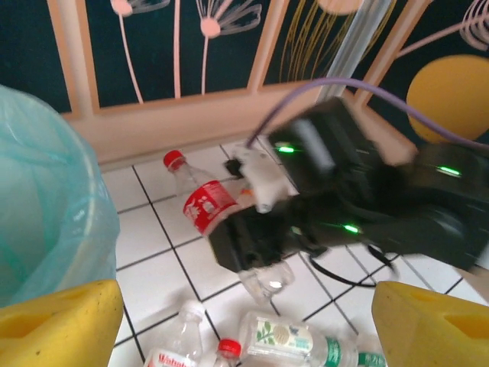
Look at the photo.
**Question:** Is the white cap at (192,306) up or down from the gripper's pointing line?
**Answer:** down

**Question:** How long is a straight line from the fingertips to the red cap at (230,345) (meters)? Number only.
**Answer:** 0.337

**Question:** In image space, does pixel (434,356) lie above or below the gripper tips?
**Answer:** below

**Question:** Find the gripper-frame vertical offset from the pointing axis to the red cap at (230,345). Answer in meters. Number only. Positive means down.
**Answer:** 0.282

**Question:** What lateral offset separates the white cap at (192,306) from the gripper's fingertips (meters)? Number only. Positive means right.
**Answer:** -0.070

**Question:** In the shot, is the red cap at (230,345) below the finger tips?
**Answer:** yes

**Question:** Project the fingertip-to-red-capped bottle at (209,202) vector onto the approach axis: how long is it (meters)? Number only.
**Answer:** 0.259

